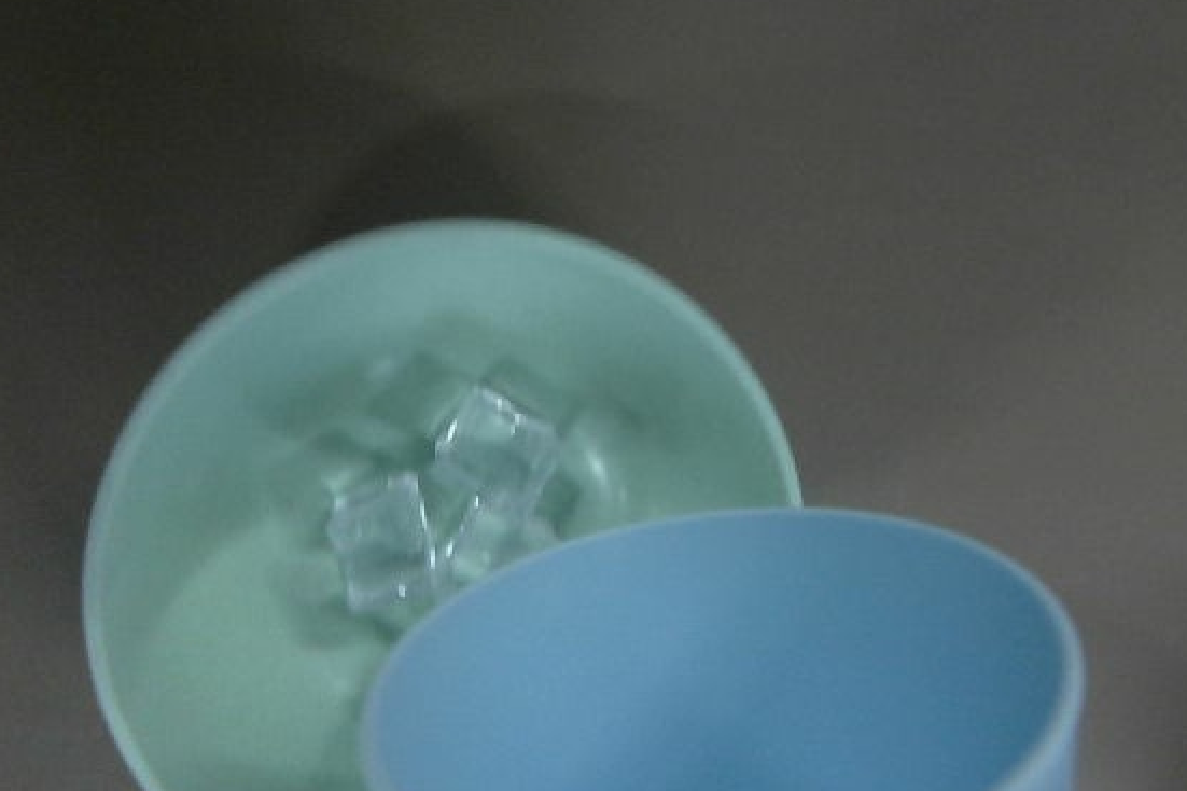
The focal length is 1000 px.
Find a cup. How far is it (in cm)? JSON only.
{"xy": [778, 712], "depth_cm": 16.2}
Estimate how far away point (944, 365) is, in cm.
25.5
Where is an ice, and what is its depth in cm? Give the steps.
Position in the image: (375, 529)
Opposite edges: (368, 484), (392, 602)
Size in pixels = √((392 − 368)² + (602 − 484)²) = 120 px
True size ≈ 2.8 cm
Distance from the camera = focal length × true size / size in pixels = 1000 × 2.8 / 120 = 23.3 cm
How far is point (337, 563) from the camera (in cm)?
22.2
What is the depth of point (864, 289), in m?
0.243
